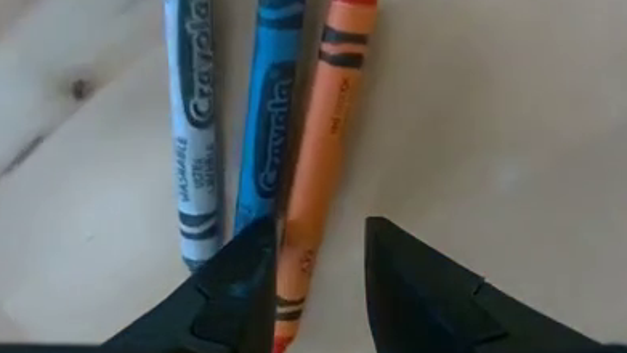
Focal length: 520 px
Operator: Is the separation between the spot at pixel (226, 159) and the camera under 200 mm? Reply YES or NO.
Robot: YES.
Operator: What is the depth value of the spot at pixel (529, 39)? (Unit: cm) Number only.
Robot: 10
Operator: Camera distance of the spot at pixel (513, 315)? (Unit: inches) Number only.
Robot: 3
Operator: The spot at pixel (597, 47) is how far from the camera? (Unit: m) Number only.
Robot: 0.10
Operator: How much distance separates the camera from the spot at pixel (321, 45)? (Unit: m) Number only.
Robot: 0.09
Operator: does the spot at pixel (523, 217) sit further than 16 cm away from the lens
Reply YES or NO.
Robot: NO.
